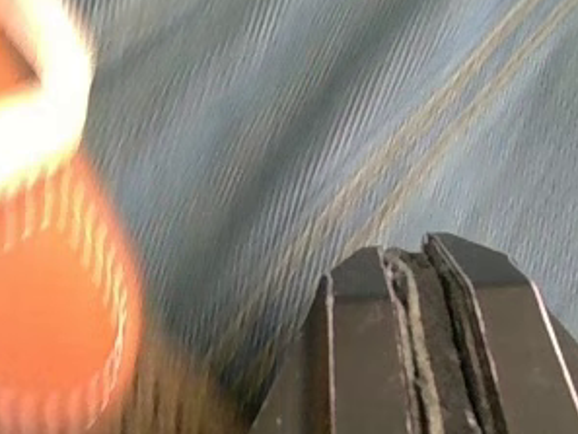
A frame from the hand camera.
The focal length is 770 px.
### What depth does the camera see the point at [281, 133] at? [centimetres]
roughly 13.1 cm

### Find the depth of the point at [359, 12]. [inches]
roughly 5.4 in

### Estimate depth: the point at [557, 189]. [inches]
roughly 5.3 in

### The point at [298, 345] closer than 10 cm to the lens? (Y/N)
Y

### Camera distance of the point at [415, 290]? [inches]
roughly 3.0 in

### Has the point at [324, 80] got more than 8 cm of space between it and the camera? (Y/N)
Y

